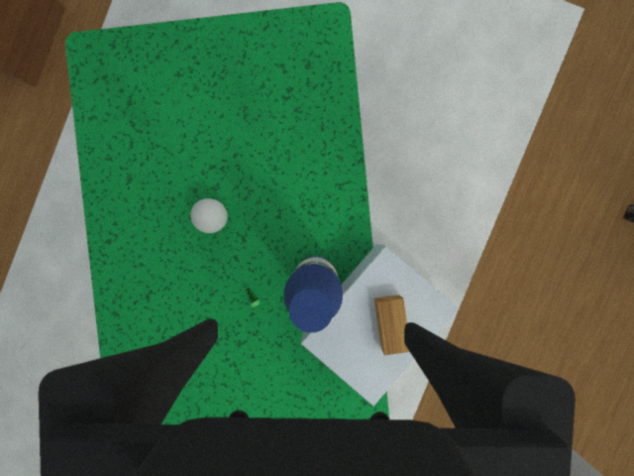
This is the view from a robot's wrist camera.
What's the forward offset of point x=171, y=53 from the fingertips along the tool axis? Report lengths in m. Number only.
0.207
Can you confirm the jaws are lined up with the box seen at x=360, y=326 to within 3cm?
no
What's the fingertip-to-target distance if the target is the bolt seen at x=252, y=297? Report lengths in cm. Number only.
20.4
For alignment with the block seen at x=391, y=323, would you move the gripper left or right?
right
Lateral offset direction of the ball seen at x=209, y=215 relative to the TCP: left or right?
left
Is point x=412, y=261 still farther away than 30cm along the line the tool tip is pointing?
no
